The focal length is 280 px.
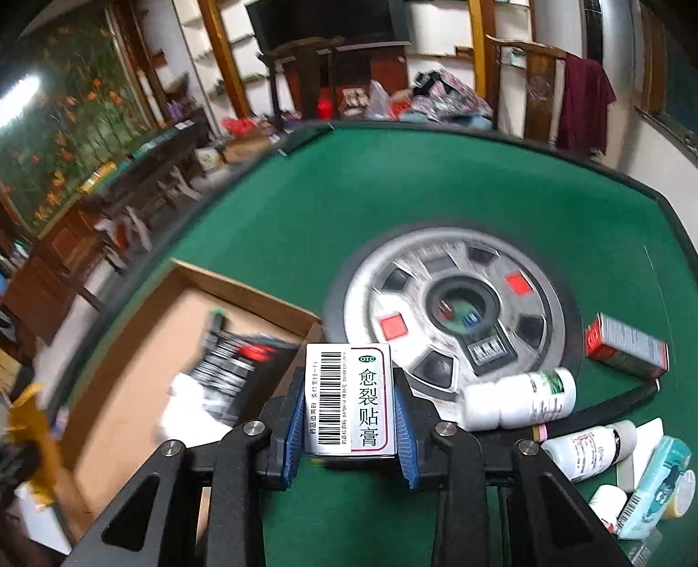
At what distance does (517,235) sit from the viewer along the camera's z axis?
0.252 m

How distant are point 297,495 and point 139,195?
5.505 ft

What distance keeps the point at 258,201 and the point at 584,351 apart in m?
0.417

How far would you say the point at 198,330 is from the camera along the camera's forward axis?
0.231 m

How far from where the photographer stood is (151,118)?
6.832ft

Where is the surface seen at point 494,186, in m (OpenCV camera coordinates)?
(0.187, -0.128, 0.315)

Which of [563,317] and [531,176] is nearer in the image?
[563,317]

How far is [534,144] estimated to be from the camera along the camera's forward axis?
0.385m

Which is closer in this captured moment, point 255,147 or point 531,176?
point 531,176

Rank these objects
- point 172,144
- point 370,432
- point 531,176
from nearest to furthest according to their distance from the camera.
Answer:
point 370,432 → point 531,176 → point 172,144

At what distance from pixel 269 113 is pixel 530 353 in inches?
111.38

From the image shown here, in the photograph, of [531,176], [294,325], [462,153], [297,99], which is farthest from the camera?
[297,99]

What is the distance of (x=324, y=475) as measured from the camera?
0.145m

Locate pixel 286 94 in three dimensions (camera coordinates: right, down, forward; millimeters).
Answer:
(-543, -1690, 2060)

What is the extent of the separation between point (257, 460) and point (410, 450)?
0.143ft

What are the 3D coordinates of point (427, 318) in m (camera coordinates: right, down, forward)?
(0.060, 0.026, 0.208)

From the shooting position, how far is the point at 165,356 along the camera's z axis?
0.718 feet

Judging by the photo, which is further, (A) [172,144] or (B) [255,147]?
(B) [255,147]

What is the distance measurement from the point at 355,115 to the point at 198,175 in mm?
1725

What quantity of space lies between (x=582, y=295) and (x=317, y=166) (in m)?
0.396

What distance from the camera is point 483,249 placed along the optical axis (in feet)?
0.802

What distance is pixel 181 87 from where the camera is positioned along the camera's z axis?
2.159 metres

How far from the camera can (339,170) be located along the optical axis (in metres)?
0.393
